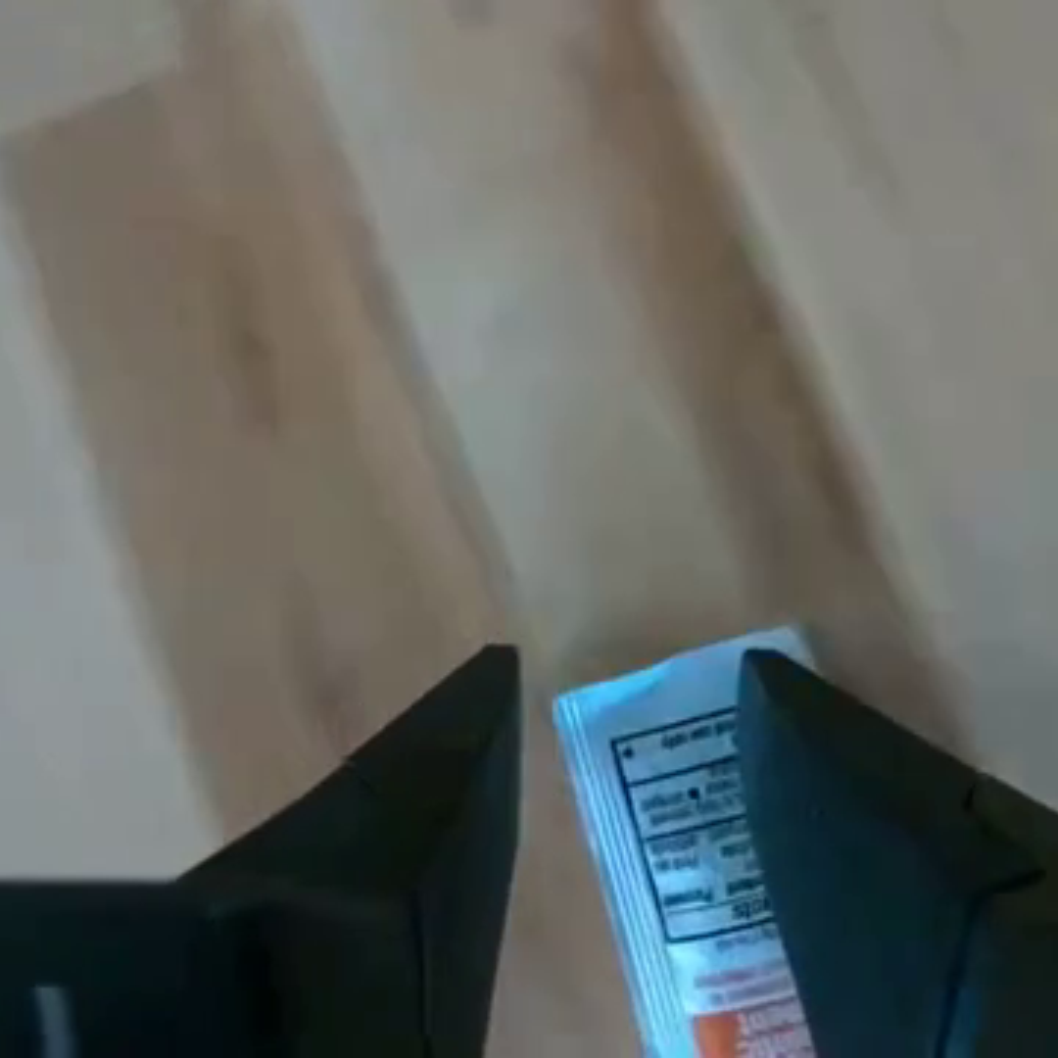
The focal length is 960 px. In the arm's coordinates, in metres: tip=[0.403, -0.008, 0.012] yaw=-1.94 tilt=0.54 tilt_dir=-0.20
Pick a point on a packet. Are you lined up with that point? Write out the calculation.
Packet: pixel (677, 839)
Where the gripper would land: (646, 705)
Error right in the image ≈ 0.004 m
Error up in the image ≈ -0.015 m
Image right, in the arm's axes = (cos(yaw), sin(yaw)) = (cos(-1.94), sin(-1.94)) = (-0.361, -0.933)
Image up, in the arm's axes = (-sin(yaw), cos(yaw)) = (0.933, -0.361)
Move = error right · image right + error up · image up = 0.004 · (-0.361, -0.933) + (-0.015) · (0.933, -0.361) = (-0.015, 0.002) m
Goal = tip + move = (0.403, -0.008) + (-0.015, 0.002) = (0.388, -0.006) m
Distance to move = √((-0.015)² + 0.002²) = 0.015 m
Lined up (within 0.02 m)? 0.015 < 0.02, so yes
